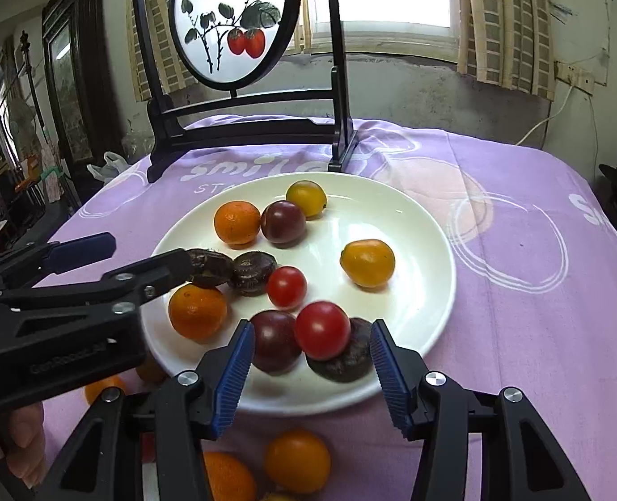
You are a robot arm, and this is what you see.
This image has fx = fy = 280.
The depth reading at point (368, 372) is 14.2 cm.
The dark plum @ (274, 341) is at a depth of 14.7 cm.
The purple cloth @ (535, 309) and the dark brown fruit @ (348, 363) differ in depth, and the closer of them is the dark brown fruit.
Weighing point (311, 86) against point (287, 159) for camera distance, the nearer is point (287, 159).
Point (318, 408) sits 12.0 cm from the camera.
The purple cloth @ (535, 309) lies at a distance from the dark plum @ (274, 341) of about 21.0 cm.
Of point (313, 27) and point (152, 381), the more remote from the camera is point (313, 27).
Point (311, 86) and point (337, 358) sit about 100.0 cm from each other.
